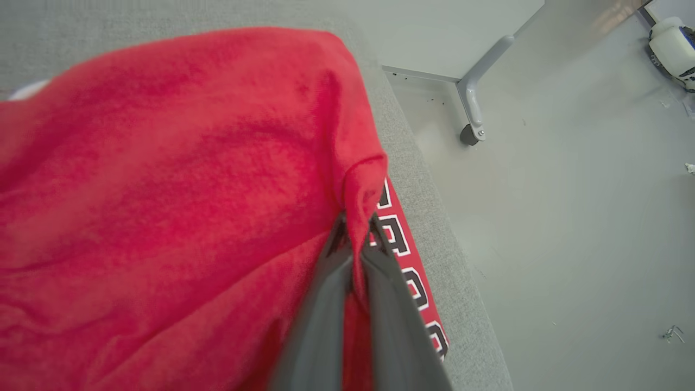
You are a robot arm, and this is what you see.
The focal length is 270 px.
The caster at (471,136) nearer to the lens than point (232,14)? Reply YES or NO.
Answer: NO.
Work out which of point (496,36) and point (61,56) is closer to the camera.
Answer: Point (61,56).
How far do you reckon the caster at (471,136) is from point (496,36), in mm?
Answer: About 293 millimeters.
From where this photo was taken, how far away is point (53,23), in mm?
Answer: About 154 millimeters.
